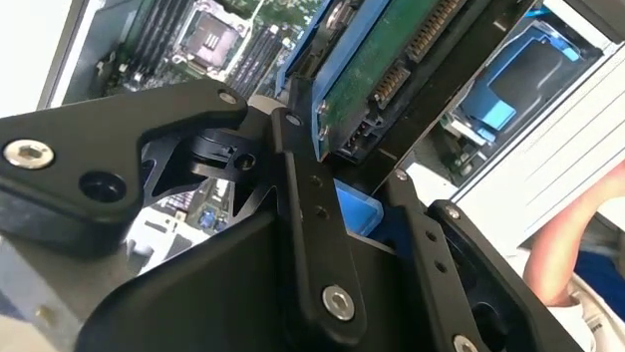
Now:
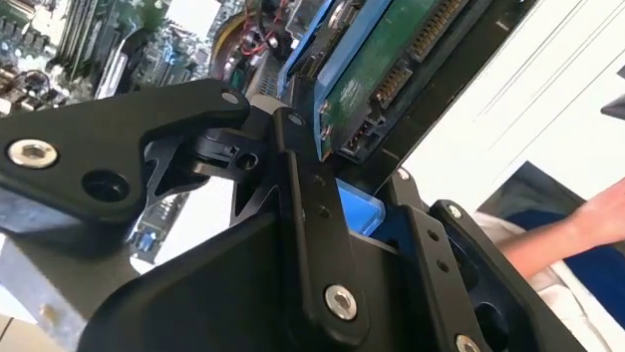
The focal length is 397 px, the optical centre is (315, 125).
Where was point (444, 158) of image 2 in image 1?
[513, 192]
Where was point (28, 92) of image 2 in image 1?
hidden
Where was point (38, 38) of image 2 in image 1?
hidden
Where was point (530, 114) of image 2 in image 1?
[589, 159]
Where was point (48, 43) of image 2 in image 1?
hidden
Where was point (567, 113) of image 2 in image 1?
[619, 159]
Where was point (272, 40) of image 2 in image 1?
hidden
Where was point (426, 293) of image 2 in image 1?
on the gripper
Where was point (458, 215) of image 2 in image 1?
on the gripper
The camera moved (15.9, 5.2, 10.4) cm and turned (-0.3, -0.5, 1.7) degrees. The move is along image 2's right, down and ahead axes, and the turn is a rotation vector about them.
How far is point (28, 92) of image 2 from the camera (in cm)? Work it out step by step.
In image 1: hidden, so can't triangulate
Depth by eye ≈ 45.9 cm
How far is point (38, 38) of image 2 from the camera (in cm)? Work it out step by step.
In image 1: hidden, so can't triangulate
Depth by eye ≈ 43.3 cm
